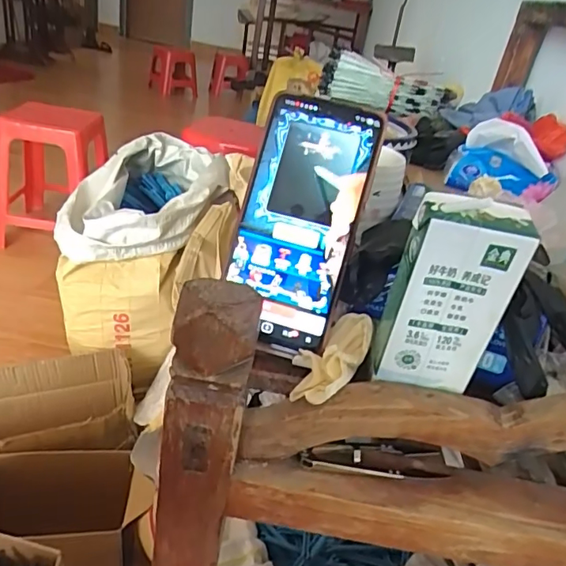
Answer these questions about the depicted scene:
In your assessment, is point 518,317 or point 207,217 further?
point 207,217

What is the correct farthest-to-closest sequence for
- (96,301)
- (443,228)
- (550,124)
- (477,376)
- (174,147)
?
(174,147) → (96,301) → (550,124) → (477,376) → (443,228)

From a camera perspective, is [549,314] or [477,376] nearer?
[549,314]

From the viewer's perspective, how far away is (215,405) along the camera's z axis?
0.287 meters

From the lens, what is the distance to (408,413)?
297mm

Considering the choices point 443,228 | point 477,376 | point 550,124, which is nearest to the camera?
point 443,228

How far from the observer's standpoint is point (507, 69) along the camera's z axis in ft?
3.059

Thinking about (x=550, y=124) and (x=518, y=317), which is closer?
(x=518, y=317)

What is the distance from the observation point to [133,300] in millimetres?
1024

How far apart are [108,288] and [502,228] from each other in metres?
0.893

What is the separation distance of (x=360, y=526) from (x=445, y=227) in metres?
0.197

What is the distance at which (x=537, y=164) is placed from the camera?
72.0 centimetres

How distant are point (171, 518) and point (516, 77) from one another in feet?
3.056

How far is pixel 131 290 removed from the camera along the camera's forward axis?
1.018 m

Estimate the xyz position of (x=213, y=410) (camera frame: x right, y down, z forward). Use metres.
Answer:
(-0.039, 0.071, 0.289)

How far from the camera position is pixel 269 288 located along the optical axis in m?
0.336

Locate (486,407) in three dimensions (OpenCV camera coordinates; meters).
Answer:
(0.120, 0.073, 0.305)

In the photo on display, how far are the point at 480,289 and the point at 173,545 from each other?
264mm

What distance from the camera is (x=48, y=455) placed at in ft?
2.708

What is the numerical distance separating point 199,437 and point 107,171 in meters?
0.992

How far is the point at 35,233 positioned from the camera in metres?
1.951

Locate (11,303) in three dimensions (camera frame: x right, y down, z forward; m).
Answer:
(-0.882, 0.068, 1.677)

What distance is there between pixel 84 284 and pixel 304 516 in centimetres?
81.7
